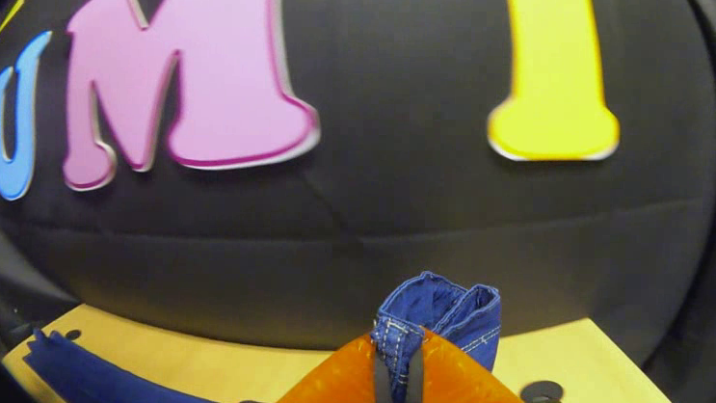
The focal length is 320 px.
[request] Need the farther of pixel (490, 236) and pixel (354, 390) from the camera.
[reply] pixel (490, 236)
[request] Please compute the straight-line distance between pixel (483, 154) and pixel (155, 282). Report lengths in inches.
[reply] 22
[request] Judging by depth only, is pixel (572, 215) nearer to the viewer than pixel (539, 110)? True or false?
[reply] false
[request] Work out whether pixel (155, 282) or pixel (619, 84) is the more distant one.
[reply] pixel (155, 282)
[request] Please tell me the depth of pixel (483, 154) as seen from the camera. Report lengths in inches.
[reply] 12
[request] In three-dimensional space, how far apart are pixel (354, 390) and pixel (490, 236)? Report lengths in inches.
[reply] 12
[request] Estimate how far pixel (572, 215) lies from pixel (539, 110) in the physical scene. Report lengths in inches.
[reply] 7
